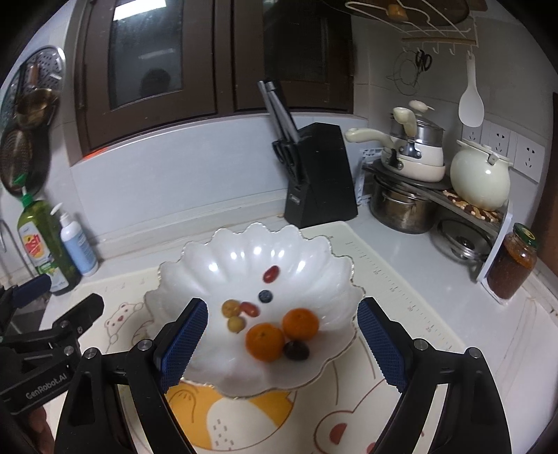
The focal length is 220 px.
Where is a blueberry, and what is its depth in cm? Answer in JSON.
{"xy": [266, 296], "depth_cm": 31.0}
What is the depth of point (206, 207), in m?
0.483
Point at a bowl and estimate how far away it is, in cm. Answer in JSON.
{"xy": [209, 258], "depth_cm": 35.2}
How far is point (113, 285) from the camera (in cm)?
34.2
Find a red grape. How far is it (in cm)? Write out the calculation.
Pixel: (249, 308)
Edges: (240, 303), (259, 314)
Apparent size = √((259 - 240)² + (314 - 303)²) = 22 px
Real size ≈ 3.0 cm
Distance from the camera = focal length · real size / apparent size = 220 · 3.0 / 22 = 30.0 cm
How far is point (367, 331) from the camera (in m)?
0.095
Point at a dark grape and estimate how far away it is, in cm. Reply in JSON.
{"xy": [296, 350], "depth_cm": 22.0}
